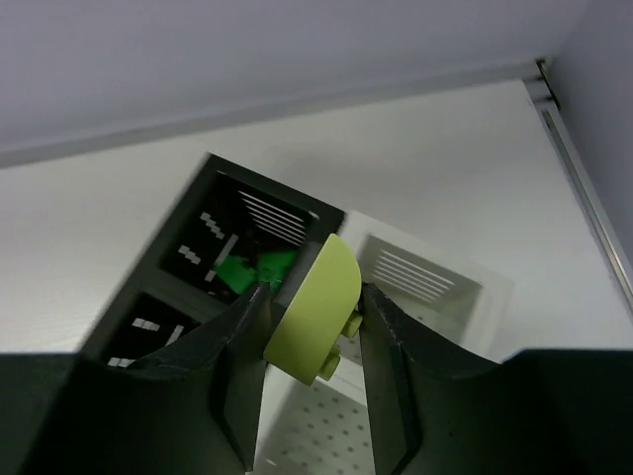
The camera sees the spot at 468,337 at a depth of 218 millimetres.
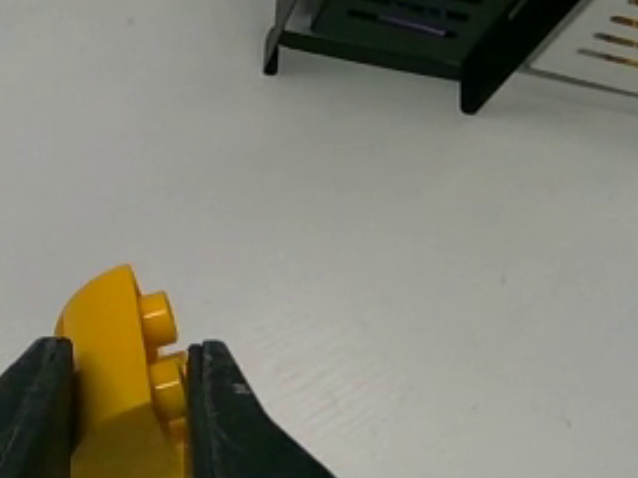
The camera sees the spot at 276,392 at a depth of 387 millimetres.
